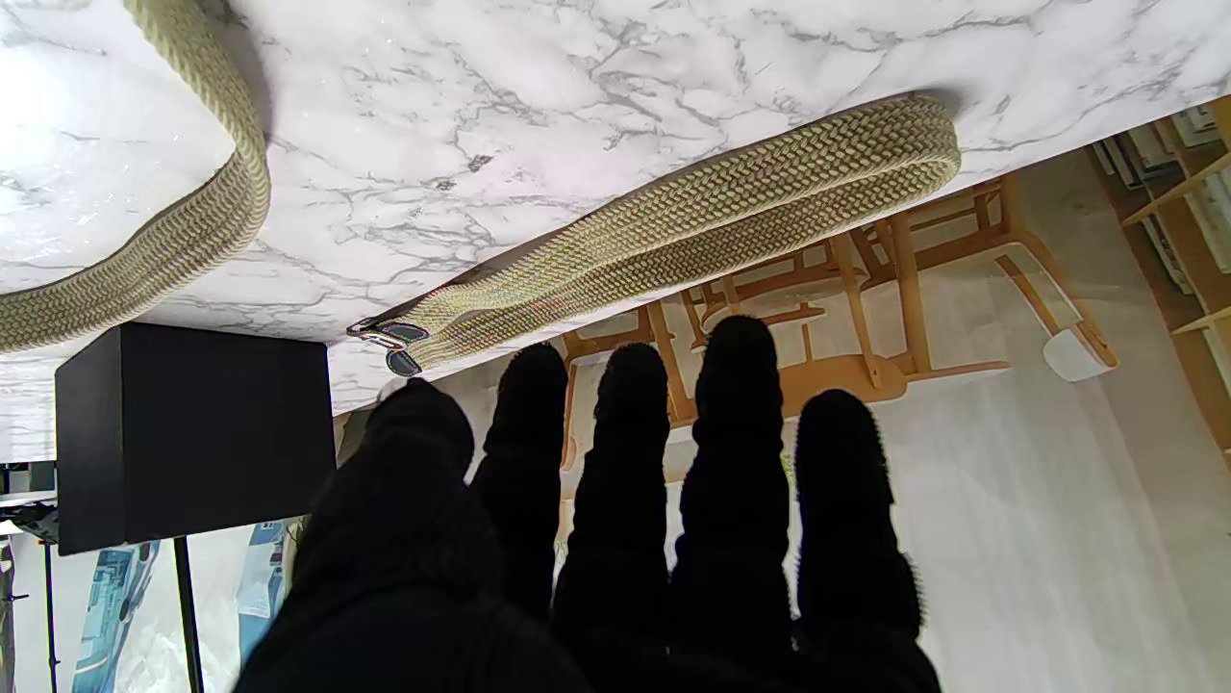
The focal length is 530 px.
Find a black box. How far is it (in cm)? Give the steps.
Position in the image: (194, 417)
Endpoints: (186, 329), (198, 531)
Size in pixels = √((198 - 186)² + (531 - 329)²) = 202 px
Actual size ≈ 14.3 cm
Depth = focal length × actual size / size in pixels = 530 × 14.3 / 202 = 37.5 cm
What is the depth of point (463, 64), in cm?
18.7
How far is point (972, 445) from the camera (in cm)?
51.3
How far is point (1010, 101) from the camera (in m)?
0.271
